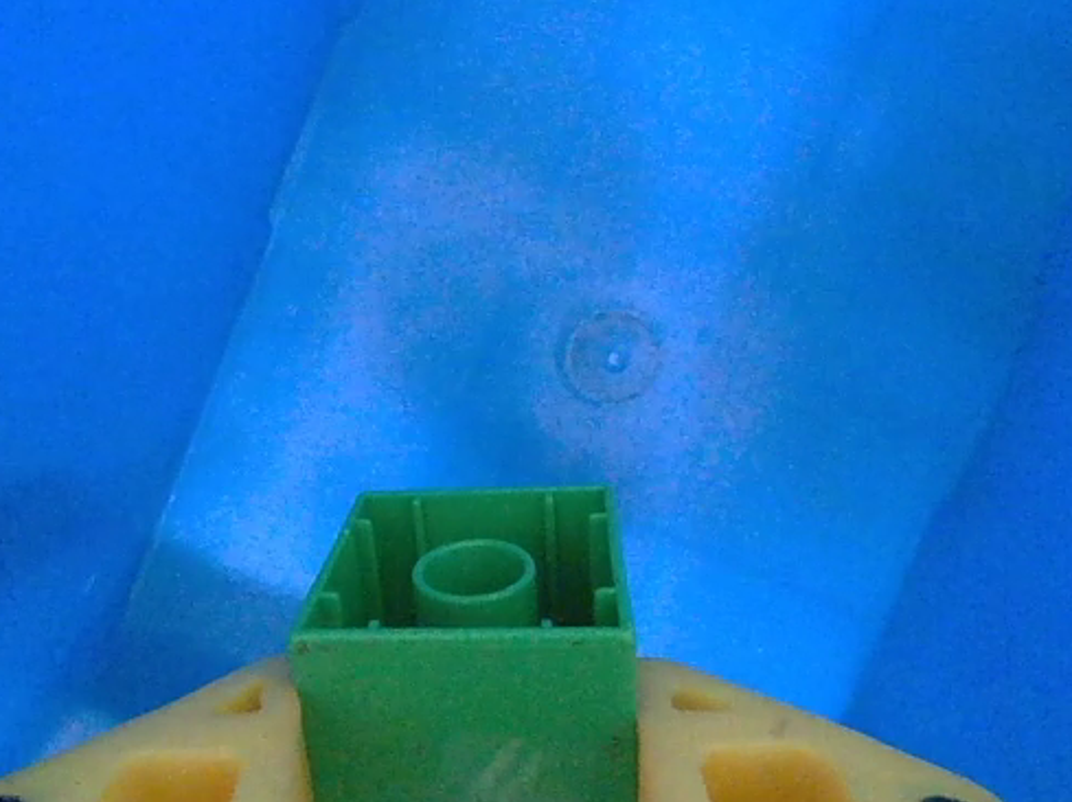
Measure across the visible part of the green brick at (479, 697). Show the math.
True span ≈ 3.1 cm
Opposite edges: (301, 697), (636, 697)
Span in the image = 636 - 301 = 335 px
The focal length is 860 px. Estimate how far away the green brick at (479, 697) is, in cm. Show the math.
Depth = focal length × true span / span in the image = 860 × 3.1 / 335 = 8.0 cm
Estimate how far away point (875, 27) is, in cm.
14.5
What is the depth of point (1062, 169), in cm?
14.5
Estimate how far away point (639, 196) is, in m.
0.147
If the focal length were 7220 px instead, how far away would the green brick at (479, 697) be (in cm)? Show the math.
Depth = focal length × true span / span in the image = 7220 × 3.1 / 335 = 66.8 cm
